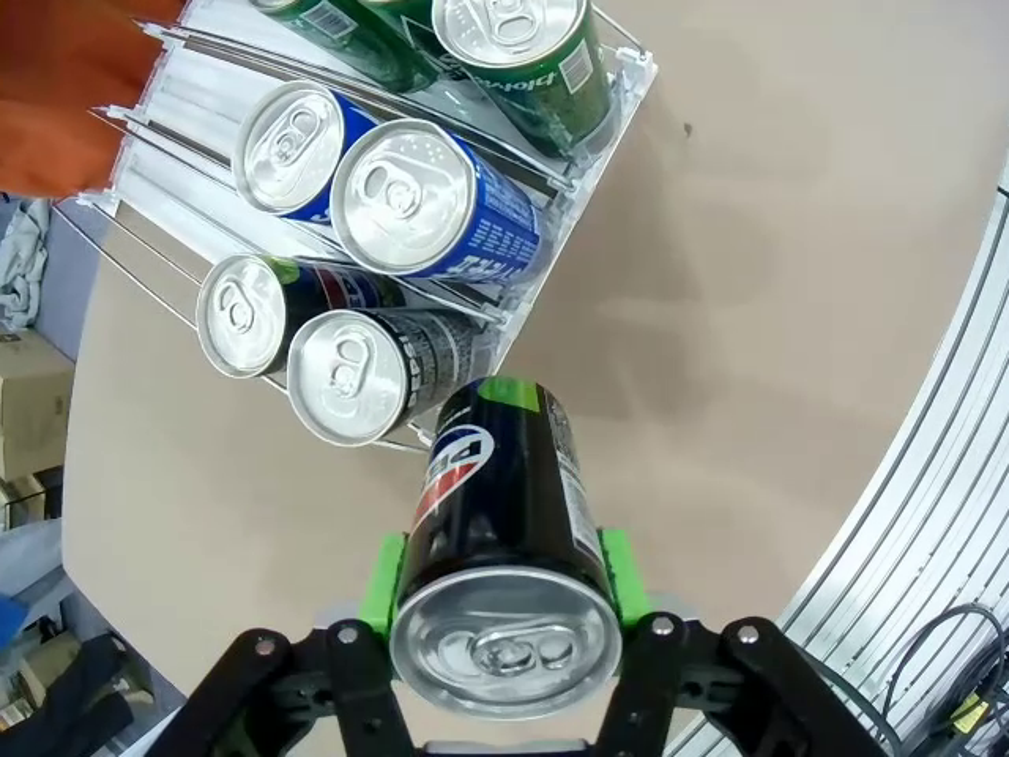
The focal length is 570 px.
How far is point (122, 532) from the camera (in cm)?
44.2
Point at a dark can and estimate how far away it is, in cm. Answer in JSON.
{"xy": [366, 369], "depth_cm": 20.7}
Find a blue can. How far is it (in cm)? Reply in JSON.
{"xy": [300, 130], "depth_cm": 18.2}
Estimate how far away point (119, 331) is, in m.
0.405
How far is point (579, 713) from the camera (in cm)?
33.3
